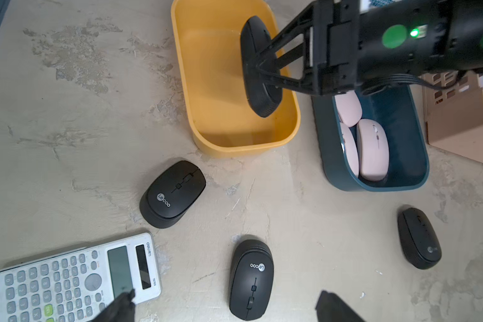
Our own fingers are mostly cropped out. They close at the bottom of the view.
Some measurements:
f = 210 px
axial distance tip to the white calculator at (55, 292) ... 0.10 m.
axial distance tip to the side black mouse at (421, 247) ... 0.21 m.
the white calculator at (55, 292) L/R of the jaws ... Left.
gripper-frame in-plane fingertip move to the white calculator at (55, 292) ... Left by 0.20 m, down by 0.12 m.
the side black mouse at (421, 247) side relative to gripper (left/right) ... Right.
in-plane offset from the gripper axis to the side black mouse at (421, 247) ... Right by 0.31 m, down by 0.16 m.
